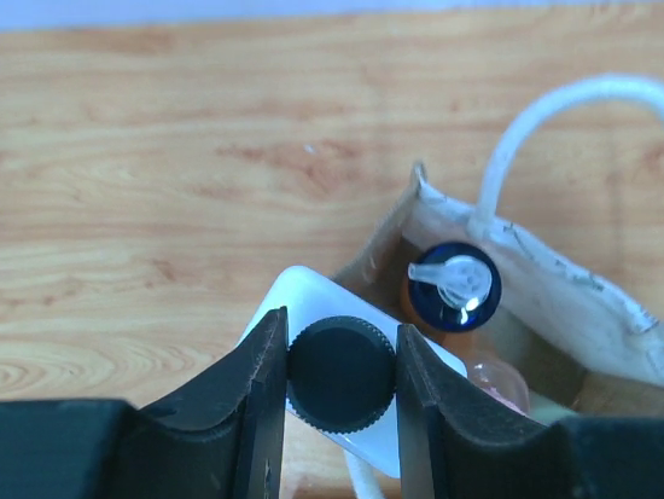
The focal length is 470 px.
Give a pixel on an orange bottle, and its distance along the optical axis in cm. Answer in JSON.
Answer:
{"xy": [452, 285], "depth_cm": 23.4}

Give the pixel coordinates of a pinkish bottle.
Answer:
(499, 381)

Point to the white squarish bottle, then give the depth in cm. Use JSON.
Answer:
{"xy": [303, 292], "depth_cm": 16.0}

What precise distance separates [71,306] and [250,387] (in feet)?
1.355

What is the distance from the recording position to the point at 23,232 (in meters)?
0.448

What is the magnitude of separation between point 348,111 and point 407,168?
2.98 inches

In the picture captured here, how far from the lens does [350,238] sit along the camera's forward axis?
0.420 m

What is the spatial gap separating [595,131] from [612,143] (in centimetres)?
1.8

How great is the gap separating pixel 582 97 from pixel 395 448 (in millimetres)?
164

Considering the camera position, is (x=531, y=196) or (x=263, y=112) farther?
(x=263, y=112)

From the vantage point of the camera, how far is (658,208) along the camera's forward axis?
399 mm

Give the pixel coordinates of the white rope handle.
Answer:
(595, 97)

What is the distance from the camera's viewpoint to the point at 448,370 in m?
0.099

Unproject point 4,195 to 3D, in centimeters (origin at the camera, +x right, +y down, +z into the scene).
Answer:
(-31.0, -5.1, 45.5)

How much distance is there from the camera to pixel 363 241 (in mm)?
419

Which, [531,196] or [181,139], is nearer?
[531,196]

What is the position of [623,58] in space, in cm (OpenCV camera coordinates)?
(26.3, -17.2, 41.9)

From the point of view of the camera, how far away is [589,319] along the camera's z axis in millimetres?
293

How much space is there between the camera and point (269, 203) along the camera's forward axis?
43.1 cm

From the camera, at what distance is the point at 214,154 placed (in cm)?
44.2
